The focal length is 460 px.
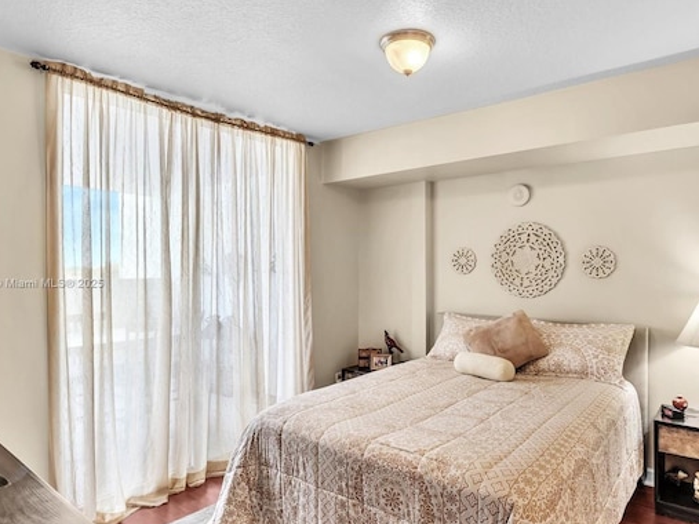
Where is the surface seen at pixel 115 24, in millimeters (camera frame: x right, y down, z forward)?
(-1064, -1079, 2197)

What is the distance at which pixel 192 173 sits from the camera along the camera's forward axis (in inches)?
126

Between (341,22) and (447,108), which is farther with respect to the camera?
(447,108)

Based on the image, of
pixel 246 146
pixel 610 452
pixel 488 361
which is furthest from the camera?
pixel 246 146

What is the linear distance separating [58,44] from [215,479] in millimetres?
2807

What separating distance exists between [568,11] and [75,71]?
252 cm

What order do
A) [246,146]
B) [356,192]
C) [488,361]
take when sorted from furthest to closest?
[356,192] → [246,146] → [488,361]

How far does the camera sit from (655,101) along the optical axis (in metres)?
2.57

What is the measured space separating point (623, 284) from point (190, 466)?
10.8ft

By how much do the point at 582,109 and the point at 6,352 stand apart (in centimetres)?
352

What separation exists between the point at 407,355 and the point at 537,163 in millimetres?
1992

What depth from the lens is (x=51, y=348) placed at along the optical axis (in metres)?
2.53

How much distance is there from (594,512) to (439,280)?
246 cm

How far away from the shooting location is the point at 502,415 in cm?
217

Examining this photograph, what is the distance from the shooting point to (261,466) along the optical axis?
218cm

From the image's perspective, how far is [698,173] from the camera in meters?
2.93

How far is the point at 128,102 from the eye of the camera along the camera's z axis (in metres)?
2.89

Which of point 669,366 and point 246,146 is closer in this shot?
point 669,366

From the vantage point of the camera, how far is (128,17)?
84.0 inches

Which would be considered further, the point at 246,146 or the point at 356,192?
the point at 356,192

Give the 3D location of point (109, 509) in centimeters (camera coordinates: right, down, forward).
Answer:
(-140, 145, 268)

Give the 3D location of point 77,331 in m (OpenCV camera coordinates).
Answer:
(-1.52, 0.39, 2.63)

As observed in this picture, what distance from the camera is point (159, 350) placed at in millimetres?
2954
